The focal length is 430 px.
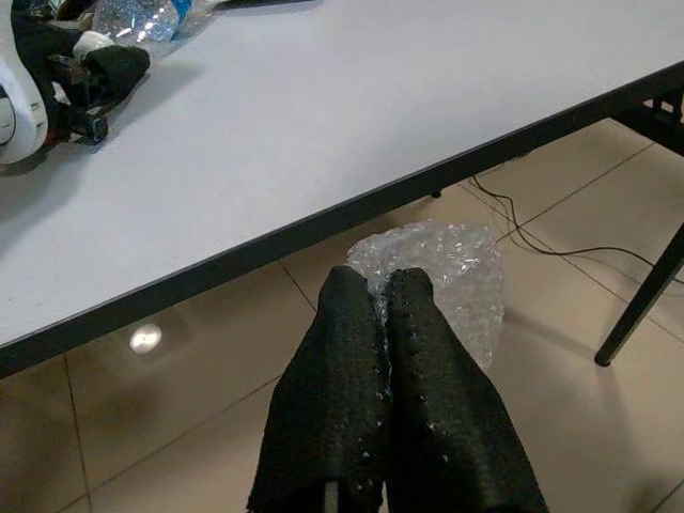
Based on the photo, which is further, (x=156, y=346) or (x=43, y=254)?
(x=156, y=346)

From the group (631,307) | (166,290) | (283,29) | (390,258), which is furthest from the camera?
(631,307)

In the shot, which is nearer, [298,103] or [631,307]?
[298,103]

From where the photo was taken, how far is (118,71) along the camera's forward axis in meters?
0.245

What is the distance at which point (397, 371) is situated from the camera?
0.066 metres

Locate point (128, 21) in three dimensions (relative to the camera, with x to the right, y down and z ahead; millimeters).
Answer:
(-149, -158, 303)

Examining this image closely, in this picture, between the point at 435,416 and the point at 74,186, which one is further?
the point at 74,186

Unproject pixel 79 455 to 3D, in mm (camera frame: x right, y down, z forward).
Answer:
(-515, 410, 846)

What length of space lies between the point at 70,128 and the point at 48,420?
3.015 ft

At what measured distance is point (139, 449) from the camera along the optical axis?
836mm

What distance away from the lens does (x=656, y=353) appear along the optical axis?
0.819 meters

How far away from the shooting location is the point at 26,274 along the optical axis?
0.587 ft

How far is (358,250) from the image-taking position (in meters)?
0.108

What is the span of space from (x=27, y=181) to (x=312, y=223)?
15.3cm

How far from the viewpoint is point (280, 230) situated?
0.178 metres

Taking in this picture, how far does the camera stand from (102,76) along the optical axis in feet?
0.775

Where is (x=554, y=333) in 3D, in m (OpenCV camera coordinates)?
(0.426, 0.174, 0.866)

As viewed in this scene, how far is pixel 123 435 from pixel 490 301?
3.106 feet

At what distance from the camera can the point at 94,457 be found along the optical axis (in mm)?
838

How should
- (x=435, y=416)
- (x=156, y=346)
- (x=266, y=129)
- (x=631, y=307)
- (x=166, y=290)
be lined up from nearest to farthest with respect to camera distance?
(x=435, y=416)
(x=166, y=290)
(x=266, y=129)
(x=631, y=307)
(x=156, y=346)

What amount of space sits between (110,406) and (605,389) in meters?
0.978

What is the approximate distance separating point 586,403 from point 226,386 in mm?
694

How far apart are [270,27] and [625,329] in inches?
30.63
